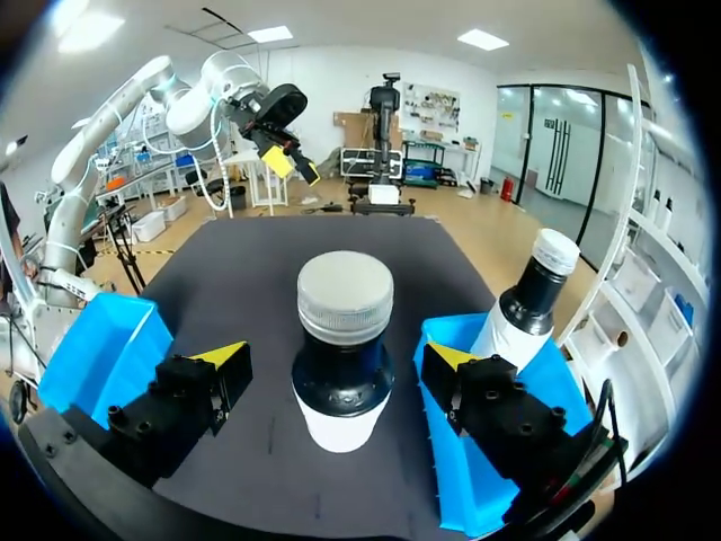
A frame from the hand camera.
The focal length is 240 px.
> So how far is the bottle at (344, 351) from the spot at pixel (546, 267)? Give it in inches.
About 6.0 inches.
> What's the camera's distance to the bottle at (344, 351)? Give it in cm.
Its depth is about 9.3 centimeters.
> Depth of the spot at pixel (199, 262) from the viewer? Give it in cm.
It's about 44.1 centimeters away.
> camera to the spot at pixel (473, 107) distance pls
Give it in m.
It's roughly 3.461 meters from the lens.
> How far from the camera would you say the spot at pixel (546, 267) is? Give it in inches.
I'd say 5.0 inches.
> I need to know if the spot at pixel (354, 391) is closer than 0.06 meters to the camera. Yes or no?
No
